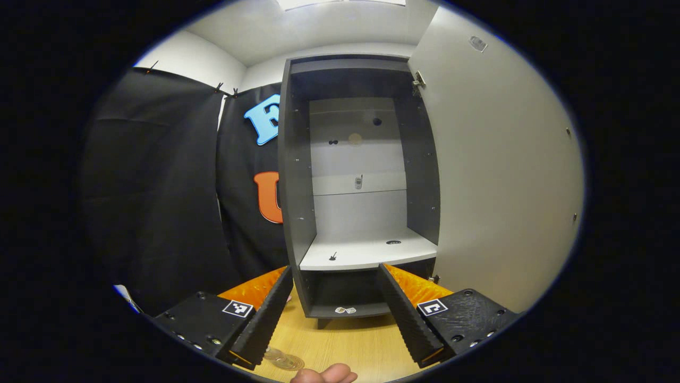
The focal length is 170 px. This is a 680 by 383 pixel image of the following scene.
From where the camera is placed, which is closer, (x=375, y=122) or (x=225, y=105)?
(x=375, y=122)

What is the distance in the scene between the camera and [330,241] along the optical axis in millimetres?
516

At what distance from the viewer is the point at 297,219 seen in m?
0.390

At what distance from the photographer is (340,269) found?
0.335 meters

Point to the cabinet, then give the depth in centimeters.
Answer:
(361,175), 61.3 centimeters

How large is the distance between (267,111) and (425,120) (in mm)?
902

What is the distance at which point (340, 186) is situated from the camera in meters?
0.614

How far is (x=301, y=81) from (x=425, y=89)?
363 mm

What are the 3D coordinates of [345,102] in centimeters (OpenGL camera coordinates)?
(2.8, 42.4, -61.2)

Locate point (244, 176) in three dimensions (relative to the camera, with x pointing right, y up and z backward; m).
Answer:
(-0.519, 0.105, -0.829)

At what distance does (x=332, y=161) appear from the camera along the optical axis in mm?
615

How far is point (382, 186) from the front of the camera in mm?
612

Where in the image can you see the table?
(345,340)

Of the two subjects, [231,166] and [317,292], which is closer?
[317,292]

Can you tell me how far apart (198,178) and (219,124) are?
45.6 cm

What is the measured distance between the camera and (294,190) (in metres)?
0.387

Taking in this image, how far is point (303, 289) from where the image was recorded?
34.2 cm

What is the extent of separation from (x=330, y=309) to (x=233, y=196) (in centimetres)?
79.7

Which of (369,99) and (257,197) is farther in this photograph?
(257,197)
